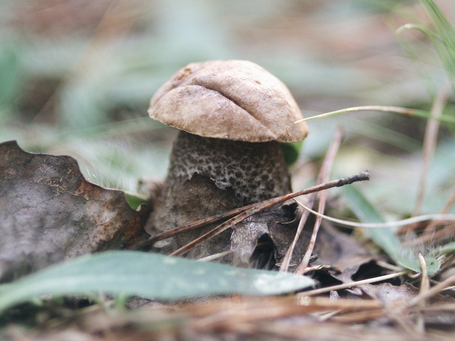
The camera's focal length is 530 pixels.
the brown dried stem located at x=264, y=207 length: 7 centimeters
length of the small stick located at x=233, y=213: 8 centimeters
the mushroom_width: 5 centimeters
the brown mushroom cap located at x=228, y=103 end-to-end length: 4 centimeters
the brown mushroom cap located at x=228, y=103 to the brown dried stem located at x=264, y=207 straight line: 3 centimeters
